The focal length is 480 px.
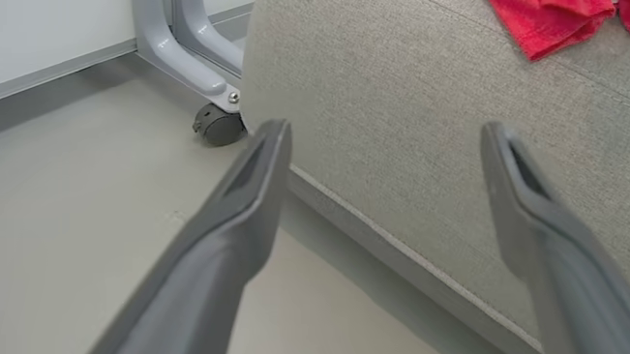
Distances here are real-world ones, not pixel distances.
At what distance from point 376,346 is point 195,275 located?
460 mm

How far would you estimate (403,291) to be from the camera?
542 mm

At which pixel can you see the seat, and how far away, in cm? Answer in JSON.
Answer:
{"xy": [623, 213], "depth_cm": 28.6}

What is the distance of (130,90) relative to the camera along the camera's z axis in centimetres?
71.5

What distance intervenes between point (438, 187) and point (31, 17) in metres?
0.50

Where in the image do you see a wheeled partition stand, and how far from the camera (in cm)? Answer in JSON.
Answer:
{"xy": [216, 120], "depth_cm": 63.6}

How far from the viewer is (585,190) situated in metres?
0.29

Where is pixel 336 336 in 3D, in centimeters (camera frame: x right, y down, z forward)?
(2.3, 15.8, 49.9)

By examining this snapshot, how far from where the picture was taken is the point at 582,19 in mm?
283

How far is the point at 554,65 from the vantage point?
0.974 ft

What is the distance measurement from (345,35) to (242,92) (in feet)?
0.56

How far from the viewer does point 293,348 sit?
1.595ft

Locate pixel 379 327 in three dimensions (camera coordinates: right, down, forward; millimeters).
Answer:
(69, 155, 511)

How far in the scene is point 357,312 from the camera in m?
0.52

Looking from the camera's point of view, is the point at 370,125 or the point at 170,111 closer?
the point at 370,125

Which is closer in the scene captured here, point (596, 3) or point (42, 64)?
point (596, 3)

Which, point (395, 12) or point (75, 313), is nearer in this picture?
point (395, 12)

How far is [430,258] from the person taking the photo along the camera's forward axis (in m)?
0.42

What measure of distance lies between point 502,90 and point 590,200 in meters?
0.09
